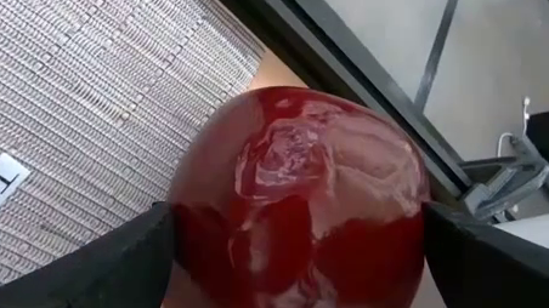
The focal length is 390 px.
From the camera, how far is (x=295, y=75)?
182 millimetres

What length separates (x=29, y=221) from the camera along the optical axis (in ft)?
0.38

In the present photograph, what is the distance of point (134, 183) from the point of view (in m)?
0.13

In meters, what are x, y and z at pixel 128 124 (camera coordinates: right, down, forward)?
(-0.051, -0.010, 0.135)

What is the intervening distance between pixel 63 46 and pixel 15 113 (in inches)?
1.05

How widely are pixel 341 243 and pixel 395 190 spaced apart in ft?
0.06

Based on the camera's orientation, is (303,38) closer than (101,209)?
No

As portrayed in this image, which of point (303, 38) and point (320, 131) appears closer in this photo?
point (320, 131)

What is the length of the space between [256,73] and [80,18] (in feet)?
0.23

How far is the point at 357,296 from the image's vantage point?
0.09m

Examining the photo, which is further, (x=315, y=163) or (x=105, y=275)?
(x=315, y=163)

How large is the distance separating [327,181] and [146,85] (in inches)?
3.29

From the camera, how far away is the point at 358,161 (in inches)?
3.67

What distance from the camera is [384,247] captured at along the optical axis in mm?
93

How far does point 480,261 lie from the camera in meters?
0.08

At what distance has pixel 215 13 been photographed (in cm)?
16.1

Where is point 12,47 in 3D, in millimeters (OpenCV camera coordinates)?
(-80, -33, 118)
